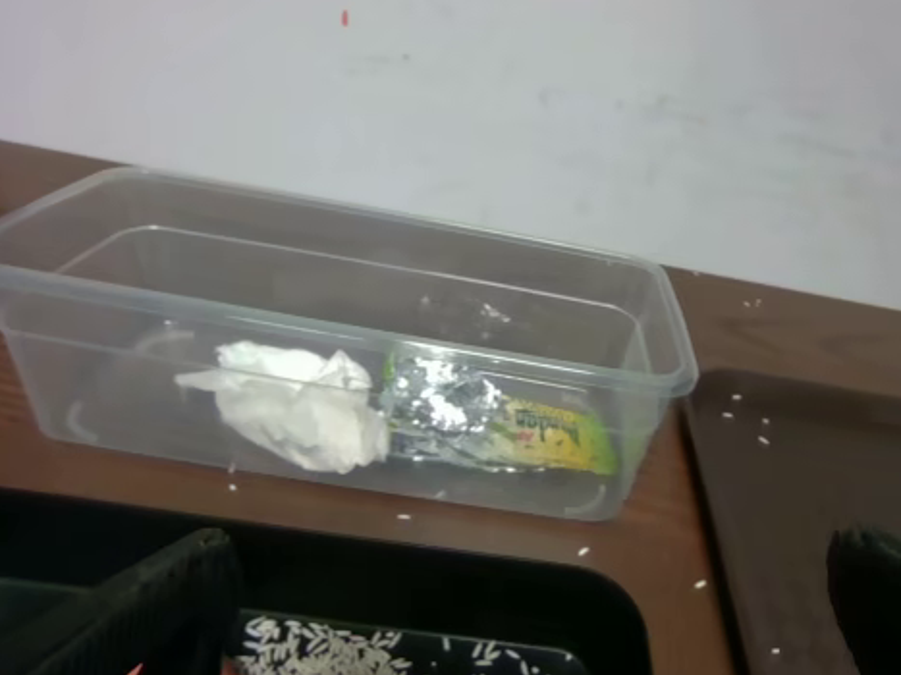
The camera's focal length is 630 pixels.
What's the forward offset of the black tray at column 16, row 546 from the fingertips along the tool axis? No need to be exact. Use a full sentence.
The axial distance from the jaws to the black tray at column 16, row 546 is 4 inches.

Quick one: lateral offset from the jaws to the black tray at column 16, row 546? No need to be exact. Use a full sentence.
The side offset from the fingertips to the black tray at column 16, row 546 works out to 8 inches to the left.

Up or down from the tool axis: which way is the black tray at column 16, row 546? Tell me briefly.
Move the gripper down.

